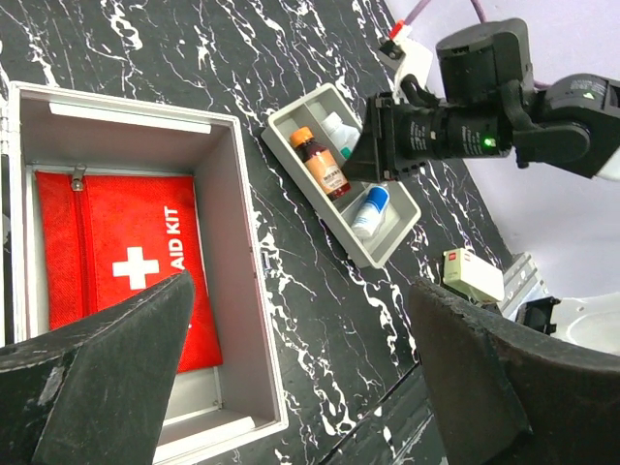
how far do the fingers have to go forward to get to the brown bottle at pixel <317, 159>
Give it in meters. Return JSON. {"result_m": 0.296}
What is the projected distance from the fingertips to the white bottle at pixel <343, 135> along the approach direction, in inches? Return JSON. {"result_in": 14.2}
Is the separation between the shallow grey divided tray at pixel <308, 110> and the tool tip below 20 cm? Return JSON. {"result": false}
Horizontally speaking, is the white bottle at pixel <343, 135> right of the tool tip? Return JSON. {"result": true}
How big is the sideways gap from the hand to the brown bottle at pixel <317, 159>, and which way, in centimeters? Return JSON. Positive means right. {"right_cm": 1.7}
